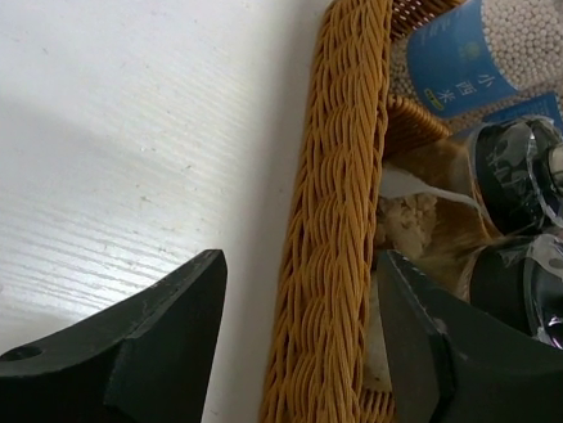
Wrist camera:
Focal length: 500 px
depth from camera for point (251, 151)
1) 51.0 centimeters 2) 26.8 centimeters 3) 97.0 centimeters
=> 2)
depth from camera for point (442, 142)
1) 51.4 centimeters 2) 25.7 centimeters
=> 2)
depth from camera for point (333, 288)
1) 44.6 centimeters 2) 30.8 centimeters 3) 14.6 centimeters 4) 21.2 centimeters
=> 4)
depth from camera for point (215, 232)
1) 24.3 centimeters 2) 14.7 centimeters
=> 1)
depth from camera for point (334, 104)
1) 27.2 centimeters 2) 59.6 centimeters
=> 1)
